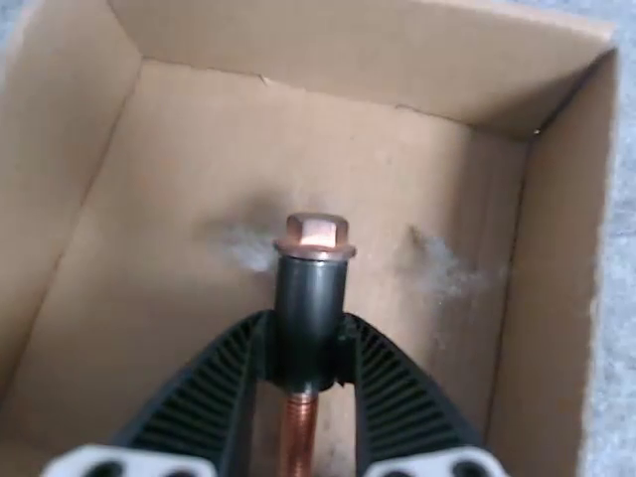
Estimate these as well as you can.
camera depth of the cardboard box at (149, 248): 0.161 meters
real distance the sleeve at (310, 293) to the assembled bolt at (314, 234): 0.015 meters
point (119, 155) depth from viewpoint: 0.171 meters
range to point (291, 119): 0.173 meters
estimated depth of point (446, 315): 0.152 meters
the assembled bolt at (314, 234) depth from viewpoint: 0.112 meters
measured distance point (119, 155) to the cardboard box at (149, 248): 0.040 meters
